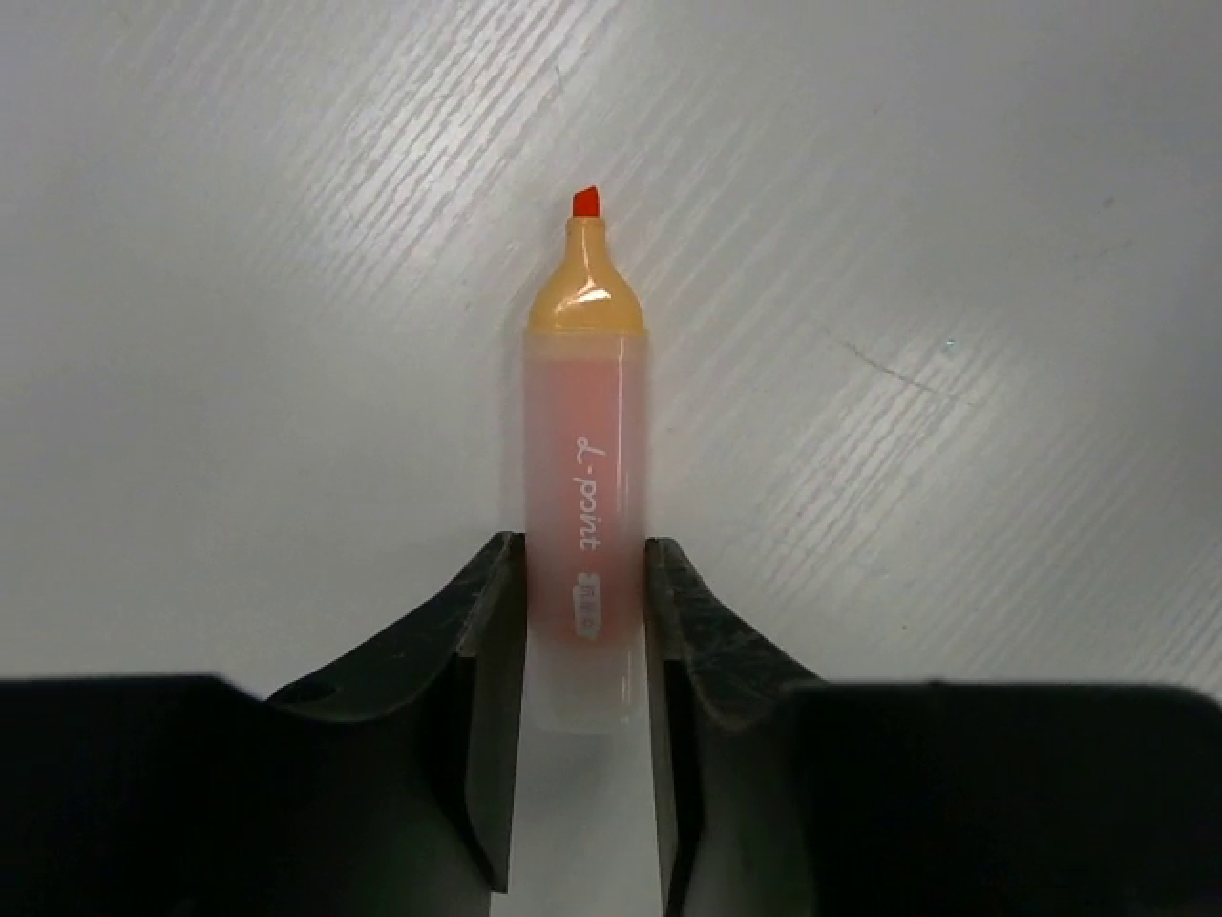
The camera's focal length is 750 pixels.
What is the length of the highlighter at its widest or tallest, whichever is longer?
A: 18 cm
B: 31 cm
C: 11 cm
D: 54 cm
C
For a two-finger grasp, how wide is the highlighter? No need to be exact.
2 cm
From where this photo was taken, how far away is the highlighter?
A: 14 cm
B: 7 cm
A
